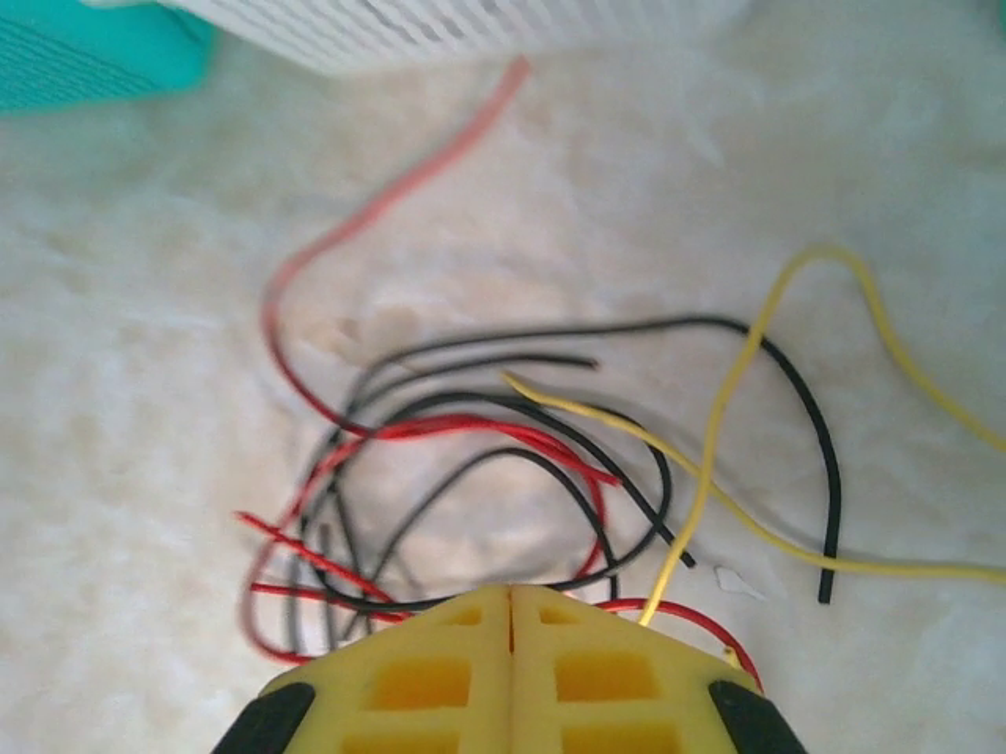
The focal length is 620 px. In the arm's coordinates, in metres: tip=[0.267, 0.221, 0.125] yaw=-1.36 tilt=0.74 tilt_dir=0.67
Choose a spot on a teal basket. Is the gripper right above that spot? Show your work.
Teal basket: pixel (68, 54)
Going straight down, the gripper lands at: (641, 559)
Gap right in the picture ≈ -0.235 m
Gap up in the picture ≈ 0.220 m
Picture right, in the arm's axes = (cos(yaw), sin(yaw)) = (cos(-1.36), sin(-1.36)) = (0.209, -0.978)
Picture up, in the arm's axes = (-sin(yaw), cos(yaw)) = (0.978, 0.209)
Move = gap right * picture right + gap up * picture up = -0.235 * (0.209, -0.978) + 0.220 * (0.978, 0.209) = (0.166, 0.276) m
New position = tip + move = (0.267, 0.221) + (0.166, 0.276) = (0.433, 0.497) m
Distance to move = sqrt(0.166^2 + 0.276^2) = 0.322 m
Lined up (within 0.02 m)? 0.322 >= 0.02, so no
